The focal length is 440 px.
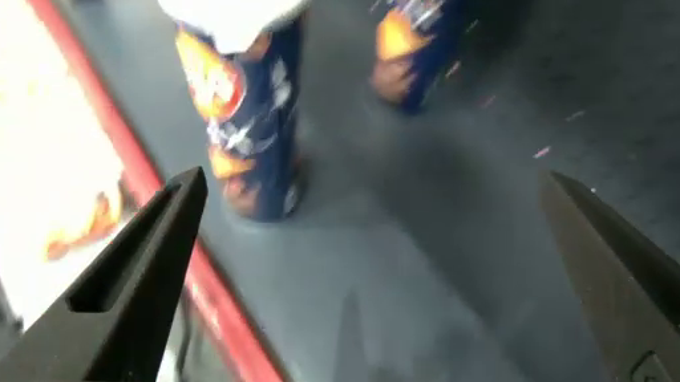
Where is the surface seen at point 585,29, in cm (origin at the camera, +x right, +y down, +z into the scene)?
(18.4, -12.1, 32.3)

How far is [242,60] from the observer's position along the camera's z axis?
7.79 inches

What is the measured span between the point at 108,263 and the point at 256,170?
7.92 inches

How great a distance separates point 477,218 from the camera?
1.251 feet

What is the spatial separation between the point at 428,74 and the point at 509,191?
0.13 metres

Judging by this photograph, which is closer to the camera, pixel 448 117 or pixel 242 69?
pixel 242 69

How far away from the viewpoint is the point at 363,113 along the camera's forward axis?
428 millimetres

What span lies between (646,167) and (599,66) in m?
0.09

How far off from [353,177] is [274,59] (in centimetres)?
19.6

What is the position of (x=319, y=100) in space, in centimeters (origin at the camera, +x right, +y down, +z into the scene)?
(-2.1, -9.0, 43.2)

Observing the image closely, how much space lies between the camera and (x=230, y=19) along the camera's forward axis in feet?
0.60

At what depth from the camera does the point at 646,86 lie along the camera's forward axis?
0.31 meters

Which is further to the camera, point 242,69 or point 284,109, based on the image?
point 284,109

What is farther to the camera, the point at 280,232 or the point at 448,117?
the point at 448,117

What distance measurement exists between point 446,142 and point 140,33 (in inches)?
13.20

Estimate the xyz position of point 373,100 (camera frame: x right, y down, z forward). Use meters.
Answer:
(0.034, -0.092, 0.438)

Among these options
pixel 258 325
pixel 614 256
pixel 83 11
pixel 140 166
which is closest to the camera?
pixel 614 256

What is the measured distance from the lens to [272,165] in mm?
285

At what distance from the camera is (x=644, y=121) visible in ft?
1.05

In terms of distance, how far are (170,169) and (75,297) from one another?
1.032ft

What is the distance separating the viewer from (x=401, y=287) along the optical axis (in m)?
0.34

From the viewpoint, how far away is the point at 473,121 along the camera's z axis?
43.1 centimetres

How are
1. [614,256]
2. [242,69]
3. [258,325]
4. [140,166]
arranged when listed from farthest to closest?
1. [140,166]
2. [258,325]
3. [242,69]
4. [614,256]
